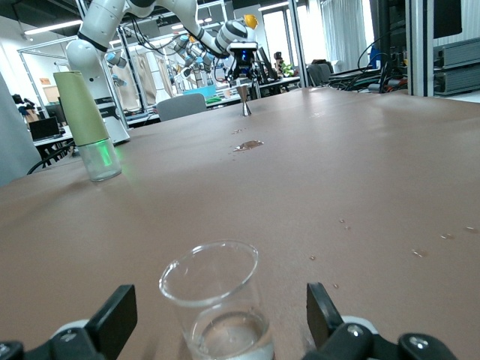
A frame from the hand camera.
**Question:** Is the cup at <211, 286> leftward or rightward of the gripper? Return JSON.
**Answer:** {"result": "left"}

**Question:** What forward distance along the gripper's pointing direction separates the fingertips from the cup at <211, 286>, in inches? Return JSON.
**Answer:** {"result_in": 2}

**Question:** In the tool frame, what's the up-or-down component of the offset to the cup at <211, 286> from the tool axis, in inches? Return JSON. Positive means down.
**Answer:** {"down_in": 1}

